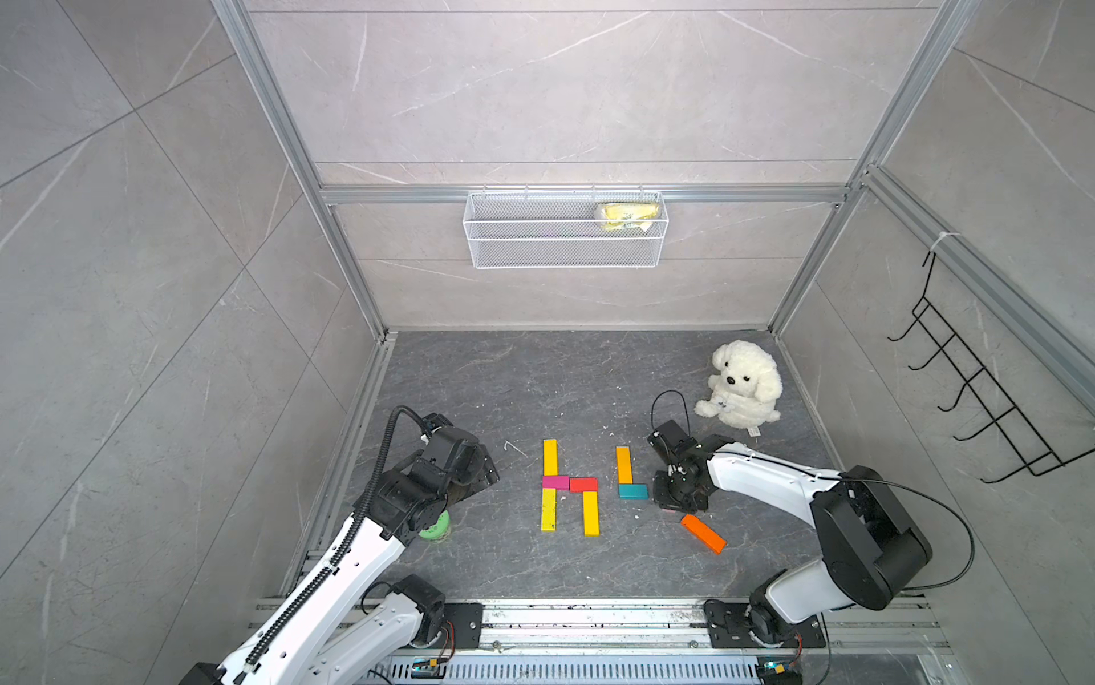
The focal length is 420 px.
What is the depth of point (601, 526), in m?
0.867
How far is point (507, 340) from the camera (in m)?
1.213
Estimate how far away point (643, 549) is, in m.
0.840
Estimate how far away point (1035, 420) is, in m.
0.605
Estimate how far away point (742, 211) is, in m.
0.990
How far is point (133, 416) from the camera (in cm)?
54.7
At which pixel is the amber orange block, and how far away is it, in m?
(625, 475), 0.924 m
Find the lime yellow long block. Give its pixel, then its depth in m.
(548, 512), 0.879 m
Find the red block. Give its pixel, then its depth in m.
(576, 485), 0.924 m
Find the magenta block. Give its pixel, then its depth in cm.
(548, 482), 92.4 cm
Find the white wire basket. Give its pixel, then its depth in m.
(594, 229), 0.913 m
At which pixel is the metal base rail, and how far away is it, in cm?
(514, 642), 74.3 cm
